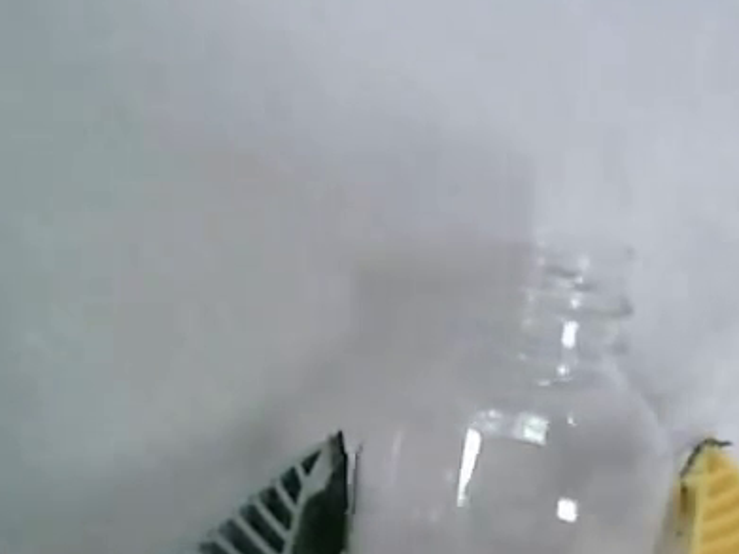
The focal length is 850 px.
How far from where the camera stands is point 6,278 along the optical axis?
0.486 feet

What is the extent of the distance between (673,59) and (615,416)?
0.051 meters

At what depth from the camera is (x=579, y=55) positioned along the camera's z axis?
0.123 m

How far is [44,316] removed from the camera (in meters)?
0.148

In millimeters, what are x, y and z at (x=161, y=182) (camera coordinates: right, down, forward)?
(-33, -15, 140)

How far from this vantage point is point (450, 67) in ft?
0.416

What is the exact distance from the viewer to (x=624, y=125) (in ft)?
0.403

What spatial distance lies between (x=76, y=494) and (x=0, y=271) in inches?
1.59

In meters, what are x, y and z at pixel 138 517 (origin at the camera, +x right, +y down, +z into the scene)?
(-0.040, 0.042, 0.150)

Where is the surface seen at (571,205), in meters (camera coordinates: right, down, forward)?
(0.030, -0.011, 0.126)

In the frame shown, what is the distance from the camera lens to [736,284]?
0.123 m

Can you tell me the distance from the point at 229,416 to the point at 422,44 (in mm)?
68

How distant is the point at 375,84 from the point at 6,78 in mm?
59

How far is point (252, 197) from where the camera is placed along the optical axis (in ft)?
0.447

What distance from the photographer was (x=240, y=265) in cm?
13.9

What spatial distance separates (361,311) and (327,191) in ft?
0.064

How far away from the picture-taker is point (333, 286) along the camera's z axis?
0.448 feet
